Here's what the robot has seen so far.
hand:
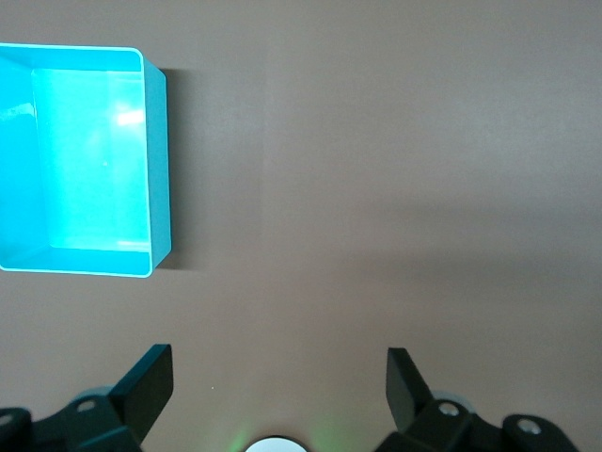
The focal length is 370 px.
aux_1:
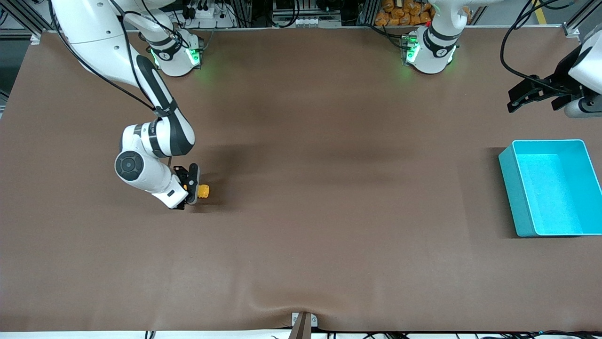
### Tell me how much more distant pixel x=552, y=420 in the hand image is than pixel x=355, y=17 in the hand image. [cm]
13.0 cm.

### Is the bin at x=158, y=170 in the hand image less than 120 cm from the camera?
Yes.

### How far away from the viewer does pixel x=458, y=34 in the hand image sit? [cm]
55.6 cm.

